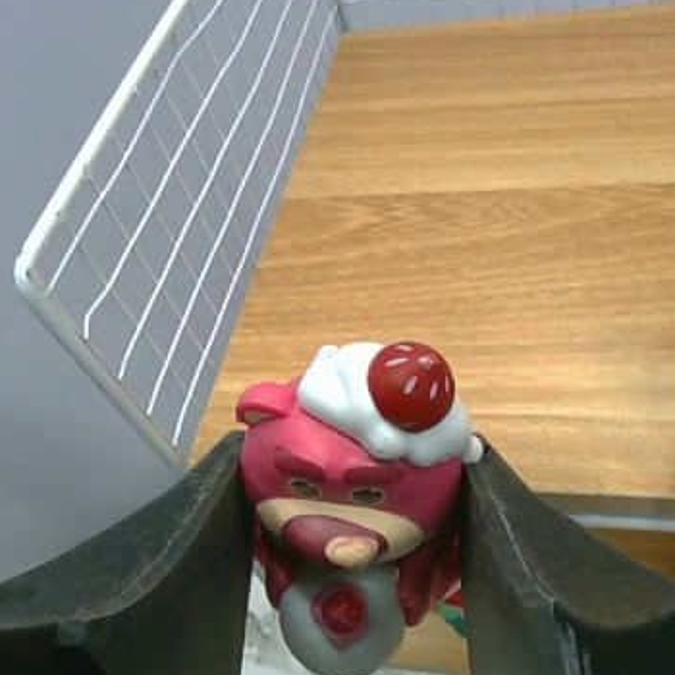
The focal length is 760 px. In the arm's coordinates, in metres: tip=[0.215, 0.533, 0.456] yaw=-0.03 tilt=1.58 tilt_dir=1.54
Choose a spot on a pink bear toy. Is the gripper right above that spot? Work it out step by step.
Pink bear toy: pixel (359, 446)
Spot straight below the gripper: (358, 449)
Error right in the image ≈ 0.007 m
Error up in the image ≈ -0.018 m
Image right, in the arm's axes = (cos(yaw), sin(yaw)) = (cos(-0.03), sin(-0.03)) = (1.000, -0.030)
Image up, in the arm's axes = (-sin(yaw), cos(yaw)) = (0.030, 1.000)
Move = error right × image right + error up × image up = 0.007 × (1.000, -0.030) + (-0.018) × (0.030, 1.000) = (0.006, -0.018) m
Target = tip + move = (0.215, 0.533) + (0.006, -0.018) = (0.221, 0.515) m
Length of the move = √(0.006² + (-0.018)²) = 0.019 m
Lined up (within 0.02 m)? 0.019 < 0.02, so yes
